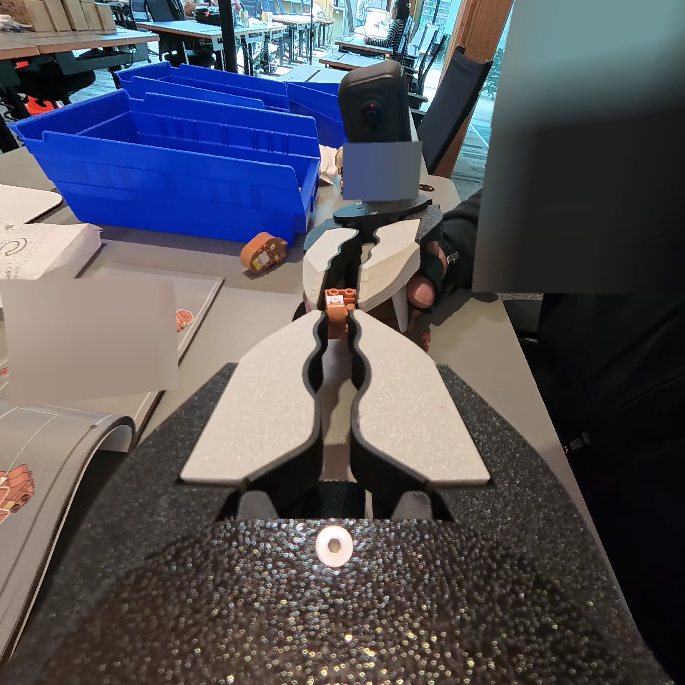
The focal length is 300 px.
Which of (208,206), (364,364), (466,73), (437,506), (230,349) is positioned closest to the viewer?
(437,506)

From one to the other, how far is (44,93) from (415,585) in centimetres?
300.8

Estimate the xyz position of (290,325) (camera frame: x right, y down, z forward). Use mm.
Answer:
(-20, -7, 113)

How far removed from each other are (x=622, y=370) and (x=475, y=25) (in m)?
1.70

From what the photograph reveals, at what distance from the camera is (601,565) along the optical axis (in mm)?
52

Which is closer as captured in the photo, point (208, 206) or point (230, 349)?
point (230, 349)

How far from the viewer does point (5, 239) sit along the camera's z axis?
28.8 cm

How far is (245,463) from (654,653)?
0.923 ft

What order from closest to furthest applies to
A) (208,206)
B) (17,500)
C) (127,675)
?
(127,675) < (17,500) < (208,206)

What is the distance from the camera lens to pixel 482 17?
1.22m

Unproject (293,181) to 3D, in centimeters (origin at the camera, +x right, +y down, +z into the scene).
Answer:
(-5.1, -16.9, 31.6)

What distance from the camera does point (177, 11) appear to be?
3505 mm

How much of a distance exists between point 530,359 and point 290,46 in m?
6.50

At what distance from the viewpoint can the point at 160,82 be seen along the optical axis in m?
0.56

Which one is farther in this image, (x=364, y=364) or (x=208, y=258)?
(x=208, y=258)

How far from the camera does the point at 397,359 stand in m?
0.10

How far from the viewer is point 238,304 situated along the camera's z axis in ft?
1.01

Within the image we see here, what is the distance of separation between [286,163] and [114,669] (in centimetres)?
55.7

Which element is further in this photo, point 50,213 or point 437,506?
point 50,213

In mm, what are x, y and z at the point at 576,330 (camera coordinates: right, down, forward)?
(208, -11, 273)

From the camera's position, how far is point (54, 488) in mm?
154

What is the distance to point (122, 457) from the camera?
0.20 meters

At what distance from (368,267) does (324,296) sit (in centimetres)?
2.6
